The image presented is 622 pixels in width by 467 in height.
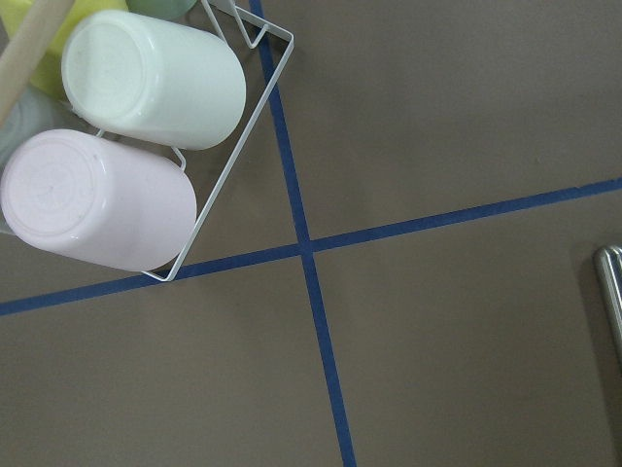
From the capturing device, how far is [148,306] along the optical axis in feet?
1.177

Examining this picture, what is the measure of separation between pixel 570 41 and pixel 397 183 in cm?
20.0

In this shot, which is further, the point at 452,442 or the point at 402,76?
the point at 402,76

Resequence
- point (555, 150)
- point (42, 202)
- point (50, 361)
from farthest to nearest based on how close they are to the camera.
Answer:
point (555, 150)
point (50, 361)
point (42, 202)

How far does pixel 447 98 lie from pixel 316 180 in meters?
0.132

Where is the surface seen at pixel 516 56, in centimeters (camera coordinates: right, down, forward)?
(17.6, -15.4, 38.8)

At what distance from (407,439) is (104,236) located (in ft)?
0.896

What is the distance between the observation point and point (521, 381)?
1.181 feet

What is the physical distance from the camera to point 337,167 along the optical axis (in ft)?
1.229

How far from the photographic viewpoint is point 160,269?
1.185 ft

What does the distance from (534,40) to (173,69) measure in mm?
321

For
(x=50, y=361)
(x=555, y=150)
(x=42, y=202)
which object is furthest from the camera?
(x=555, y=150)

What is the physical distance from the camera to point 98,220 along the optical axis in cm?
20.6

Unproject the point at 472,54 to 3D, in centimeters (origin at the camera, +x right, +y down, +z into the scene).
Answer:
(13.8, -15.5, 38.7)

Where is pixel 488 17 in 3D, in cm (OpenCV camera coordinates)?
(15.3, -19.0, 39.1)

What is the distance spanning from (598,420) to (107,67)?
423mm

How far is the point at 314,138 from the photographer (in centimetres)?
37.7

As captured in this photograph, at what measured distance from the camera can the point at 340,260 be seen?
367 mm

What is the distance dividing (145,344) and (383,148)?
0.249 m

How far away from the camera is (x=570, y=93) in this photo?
38.6 cm

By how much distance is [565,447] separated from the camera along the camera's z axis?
13.99 inches

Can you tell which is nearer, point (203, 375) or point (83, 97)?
point (83, 97)
